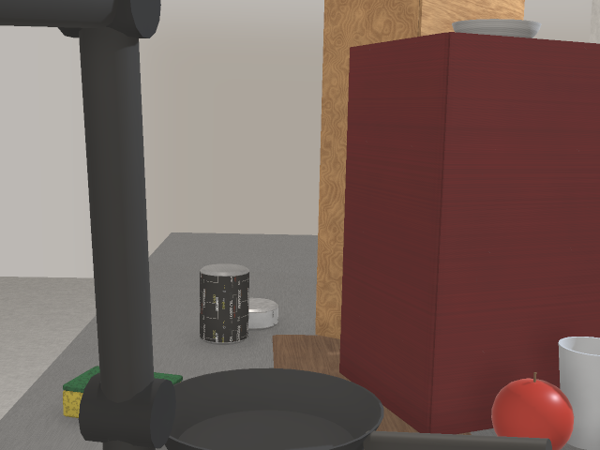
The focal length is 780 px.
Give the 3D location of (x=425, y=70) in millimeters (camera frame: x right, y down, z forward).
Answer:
(132, -163, 821)

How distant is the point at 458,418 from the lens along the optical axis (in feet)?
2.791

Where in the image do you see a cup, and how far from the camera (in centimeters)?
[592, 387], 80.3 centimeters

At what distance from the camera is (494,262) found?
2.753ft

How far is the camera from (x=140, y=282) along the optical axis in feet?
2.051

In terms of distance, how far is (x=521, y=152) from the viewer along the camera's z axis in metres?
0.832

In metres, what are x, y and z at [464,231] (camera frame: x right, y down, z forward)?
(0.173, 0.006, 0.819)

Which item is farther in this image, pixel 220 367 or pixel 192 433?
pixel 220 367

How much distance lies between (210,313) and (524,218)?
20.09 inches

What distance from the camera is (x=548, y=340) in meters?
0.882

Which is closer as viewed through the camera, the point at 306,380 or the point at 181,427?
the point at 181,427

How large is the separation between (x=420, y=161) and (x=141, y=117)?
34.1cm

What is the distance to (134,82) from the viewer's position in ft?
1.939

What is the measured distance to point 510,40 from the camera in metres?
0.807

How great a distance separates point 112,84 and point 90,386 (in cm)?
25.0

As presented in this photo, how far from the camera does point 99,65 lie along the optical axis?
22.69 inches

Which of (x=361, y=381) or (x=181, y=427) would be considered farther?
(x=361, y=381)

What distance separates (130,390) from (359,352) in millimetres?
412

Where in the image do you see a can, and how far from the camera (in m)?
(224, 304), 1.155 m
